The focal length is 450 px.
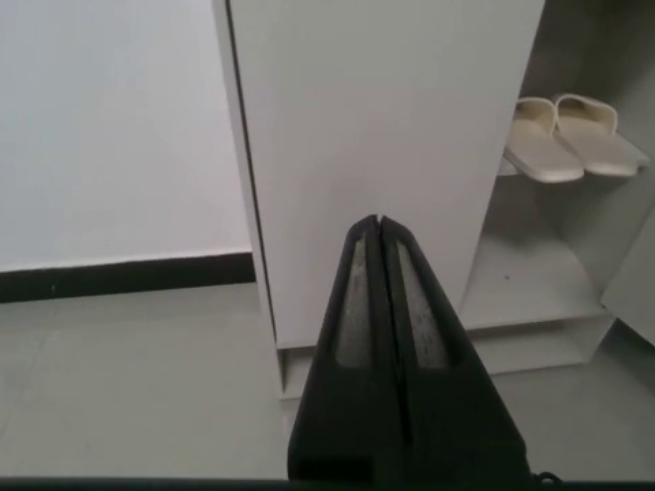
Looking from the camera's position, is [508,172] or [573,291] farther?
[573,291]

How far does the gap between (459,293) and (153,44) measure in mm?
514

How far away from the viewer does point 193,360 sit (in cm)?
75.1

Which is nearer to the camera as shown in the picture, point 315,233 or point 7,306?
point 315,233

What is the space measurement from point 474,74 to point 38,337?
811 millimetres

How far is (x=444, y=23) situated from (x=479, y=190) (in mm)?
174

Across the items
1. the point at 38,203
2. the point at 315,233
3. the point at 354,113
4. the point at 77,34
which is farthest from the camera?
the point at 38,203

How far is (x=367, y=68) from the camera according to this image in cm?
36.2

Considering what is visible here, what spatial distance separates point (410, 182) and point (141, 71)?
1.367ft

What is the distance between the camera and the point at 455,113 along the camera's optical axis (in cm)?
40.0

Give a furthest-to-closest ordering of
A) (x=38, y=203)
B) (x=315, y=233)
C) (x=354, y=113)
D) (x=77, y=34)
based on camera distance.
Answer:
1. (x=38, y=203)
2. (x=77, y=34)
3. (x=315, y=233)
4. (x=354, y=113)

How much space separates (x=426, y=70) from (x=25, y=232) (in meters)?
0.714

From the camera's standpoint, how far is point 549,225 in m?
0.778

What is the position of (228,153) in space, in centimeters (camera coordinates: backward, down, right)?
(-70.7, -14.4, -15.4)

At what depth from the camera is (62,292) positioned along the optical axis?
83.3 centimetres

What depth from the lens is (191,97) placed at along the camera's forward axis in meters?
0.647

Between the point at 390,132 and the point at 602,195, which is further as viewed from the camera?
the point at 602,195

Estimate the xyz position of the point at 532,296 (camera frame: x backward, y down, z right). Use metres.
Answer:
(-0.663, 0.078, 0.311)

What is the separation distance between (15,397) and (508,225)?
0.857 m

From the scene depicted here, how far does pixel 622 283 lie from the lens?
1.963ft

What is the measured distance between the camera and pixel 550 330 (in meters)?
0.764

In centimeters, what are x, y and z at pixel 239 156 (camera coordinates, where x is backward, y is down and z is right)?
(-38.9, -7.7, -7.6)

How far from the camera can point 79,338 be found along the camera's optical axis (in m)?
0.786
